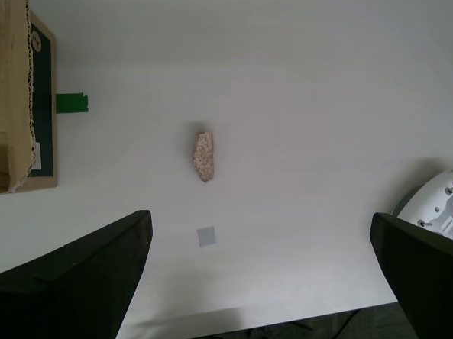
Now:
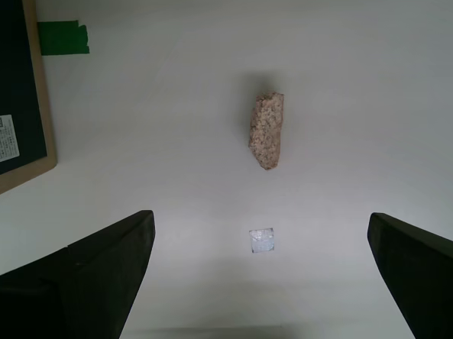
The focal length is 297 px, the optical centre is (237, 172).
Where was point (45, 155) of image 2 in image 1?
[52, 175]
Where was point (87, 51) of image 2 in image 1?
[87, 110]
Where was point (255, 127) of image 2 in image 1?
[195, 151]
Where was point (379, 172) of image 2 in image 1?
[281, 183]
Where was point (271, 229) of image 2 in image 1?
[212, 227]
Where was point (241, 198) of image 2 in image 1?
[190, 205]
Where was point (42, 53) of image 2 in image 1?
[57, 112]
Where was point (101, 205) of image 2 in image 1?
[87, 216]
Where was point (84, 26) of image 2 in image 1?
[86, 96]
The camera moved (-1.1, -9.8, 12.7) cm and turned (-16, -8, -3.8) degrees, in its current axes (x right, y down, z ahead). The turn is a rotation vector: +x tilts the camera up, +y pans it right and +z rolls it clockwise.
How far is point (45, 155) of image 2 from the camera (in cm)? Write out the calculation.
Match in image 1: (52, 175)
Lens distortion: small
Corrected for the turn = (52, 175) rotated by (16, 8, 3.8) degrees = (102, 82)
Parallax in y = 82 - 155 = -73 px
Pixels from centre = 82 - 172 = -90 px
Depth = (focal length * move down - pixels from centre * move ahead) / parallax = (297 * (-9.8) - (-90) * 12.7) / (-73) = (-2910.6 - (-1143)) / (-73) = -1767.6 / (-73) = 24.2 cm
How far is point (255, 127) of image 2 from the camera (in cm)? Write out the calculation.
Match in image 1: (195, 151)
Lens distortion: small
Corrected for the turn = (195, 151) rotated by (16, 8, 3.8) degrees = (240, 63)
Parallax in y = 63 - 127 = -64 px
Pixels from centre = 63 - 172 = -109 px
Depth = (focal length * move down - pixels from centre * move ahead) / parallax = (297 * (-9.8) - (-109) * 12.7) / (-64) = (-2910.6 - (-1384.3)) / (-64) = -1526.3 / (-64) = 23.8 cm
